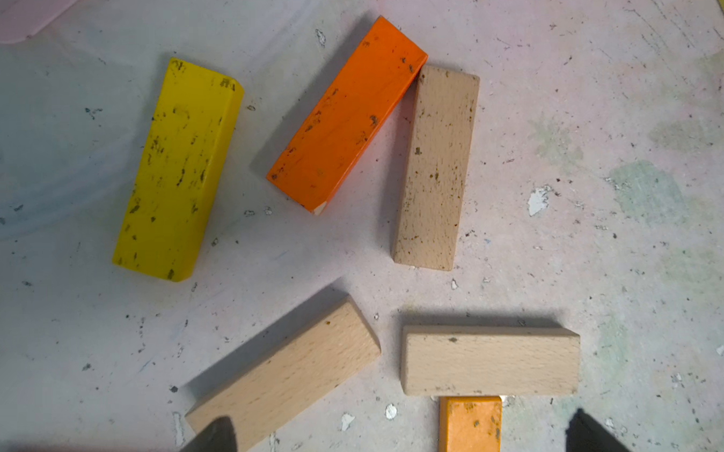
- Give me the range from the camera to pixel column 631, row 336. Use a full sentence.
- The distance between the lens and pixel column 631, row 336 is 18.5 cm.
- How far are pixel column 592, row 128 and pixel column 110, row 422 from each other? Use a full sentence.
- Going straight from pixel column 592, row 128 to pixel column 110, row 422 covers 27.7 cm.
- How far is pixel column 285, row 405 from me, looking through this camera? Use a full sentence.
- The distance between the lens and pixel column 285, row 405 is 17.4 cm.
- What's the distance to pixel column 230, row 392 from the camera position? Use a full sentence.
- Pixel column 230, row 392 appears at a camera distance of 17.4 cm.
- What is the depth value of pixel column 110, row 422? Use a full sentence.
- The distance between the lens and pixel column 110, row 422 is 18.9 cm.
